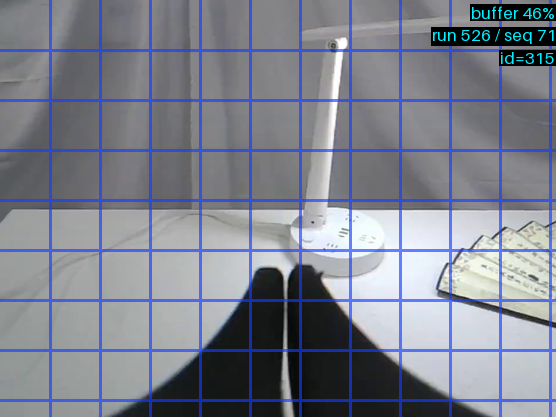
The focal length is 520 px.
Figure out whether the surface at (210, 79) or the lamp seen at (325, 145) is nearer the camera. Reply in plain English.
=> Out of the lamp seen at (325, 145) and the surface at (210, 79), closest to the camera is the lamp seen at (325, 145).
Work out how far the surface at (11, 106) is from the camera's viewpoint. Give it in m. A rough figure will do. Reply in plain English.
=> The depth of the surface at (11, 106) is 1.6m.
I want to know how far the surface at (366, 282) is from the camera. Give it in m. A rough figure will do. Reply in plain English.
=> The surface at (366, 282) lies at roughly 0.7m from the camera.
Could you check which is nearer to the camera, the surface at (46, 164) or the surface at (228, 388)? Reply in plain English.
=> For the surface at (46, 164) versus the surface at (228, 388), closer to the camera is the surface at (228, 388).
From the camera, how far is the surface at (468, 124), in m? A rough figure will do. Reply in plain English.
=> The range from the camera to the surface at (468, 124) is 1.7m.
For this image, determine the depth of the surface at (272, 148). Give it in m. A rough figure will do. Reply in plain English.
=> The picture puts the surface at (272, 148) at a depth of 1.6m.
